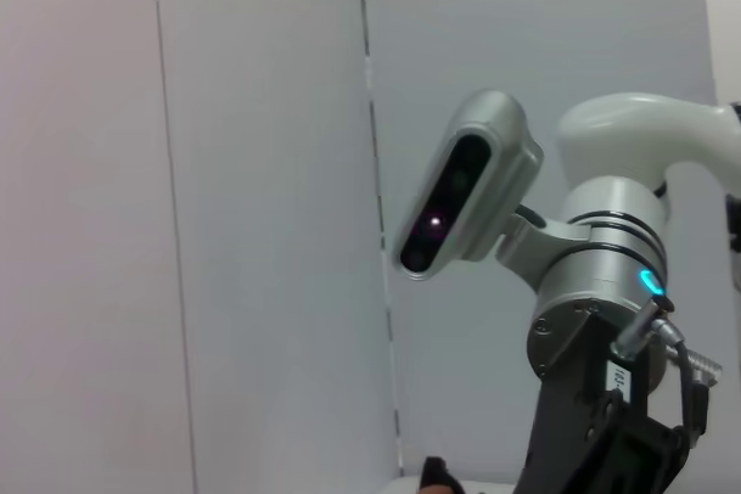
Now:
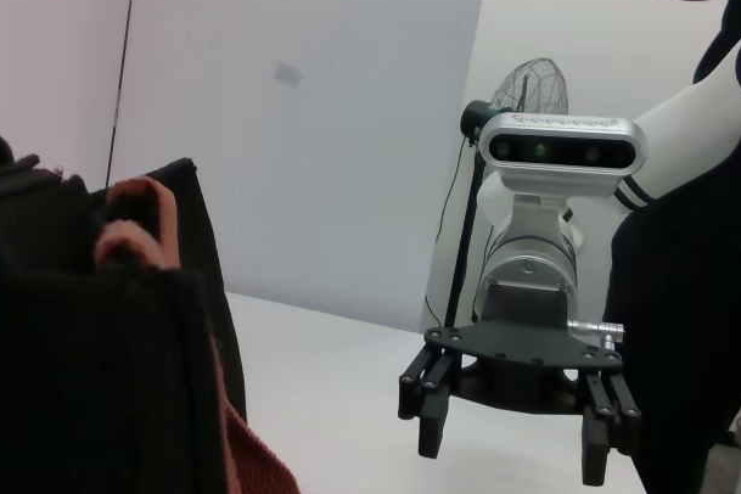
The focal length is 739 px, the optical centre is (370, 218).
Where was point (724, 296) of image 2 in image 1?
out of view
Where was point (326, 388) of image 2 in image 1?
out of view
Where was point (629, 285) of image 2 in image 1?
out of view
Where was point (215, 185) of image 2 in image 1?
[494, 379]
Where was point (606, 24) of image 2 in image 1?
out of view
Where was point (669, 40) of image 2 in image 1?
out of view
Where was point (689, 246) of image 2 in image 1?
out of view
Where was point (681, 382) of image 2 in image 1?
out of view
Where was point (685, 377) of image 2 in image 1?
out of view
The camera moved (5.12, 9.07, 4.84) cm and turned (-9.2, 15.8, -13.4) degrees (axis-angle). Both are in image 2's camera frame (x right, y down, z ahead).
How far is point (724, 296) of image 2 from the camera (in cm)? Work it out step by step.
Same point in image 1: out of view, so can't triangulate
Depth ≈ 91.1 cm
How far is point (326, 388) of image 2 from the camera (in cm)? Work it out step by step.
Same point in image 1: out of view, so can't triangulate
Depth ≈ 65.0 cm
